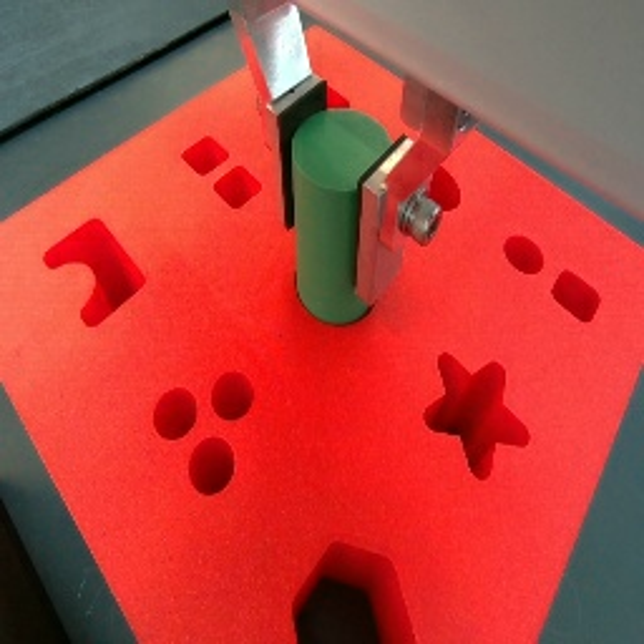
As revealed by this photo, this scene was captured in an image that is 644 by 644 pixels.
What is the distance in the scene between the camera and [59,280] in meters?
0.158

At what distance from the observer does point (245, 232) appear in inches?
6.85

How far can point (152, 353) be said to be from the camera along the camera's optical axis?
145 mm

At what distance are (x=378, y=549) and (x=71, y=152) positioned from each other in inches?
10.44

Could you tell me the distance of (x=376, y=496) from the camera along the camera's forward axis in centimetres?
12.7

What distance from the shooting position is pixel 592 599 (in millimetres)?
161

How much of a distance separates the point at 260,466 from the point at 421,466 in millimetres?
54

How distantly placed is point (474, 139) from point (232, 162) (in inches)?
5.10

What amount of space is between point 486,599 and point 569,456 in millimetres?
51

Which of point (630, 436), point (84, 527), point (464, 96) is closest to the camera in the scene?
point (464, 96)

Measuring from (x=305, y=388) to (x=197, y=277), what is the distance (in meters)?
0.058

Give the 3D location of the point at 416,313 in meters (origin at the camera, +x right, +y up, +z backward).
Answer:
(0.041, 0.003, -0.160)

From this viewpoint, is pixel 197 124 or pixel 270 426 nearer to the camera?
pixel 270 426

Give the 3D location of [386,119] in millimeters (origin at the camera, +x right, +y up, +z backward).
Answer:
(39, 84, -216)

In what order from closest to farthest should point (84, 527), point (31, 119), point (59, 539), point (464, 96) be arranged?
point (464, 96) → point (84, 527) → point (59, 539) → point (31, 119)

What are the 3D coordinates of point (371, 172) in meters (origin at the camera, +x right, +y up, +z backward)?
(0.017, 0.033, -0.116)

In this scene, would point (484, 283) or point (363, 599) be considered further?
point (484, 283)

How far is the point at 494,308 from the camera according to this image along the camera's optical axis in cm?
16.3

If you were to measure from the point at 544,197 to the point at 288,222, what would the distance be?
0.441 ft

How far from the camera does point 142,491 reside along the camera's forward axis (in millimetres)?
123

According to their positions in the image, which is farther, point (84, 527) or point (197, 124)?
point (197, 124)

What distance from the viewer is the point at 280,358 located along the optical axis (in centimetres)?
14.7

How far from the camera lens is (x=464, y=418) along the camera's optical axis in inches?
6.64
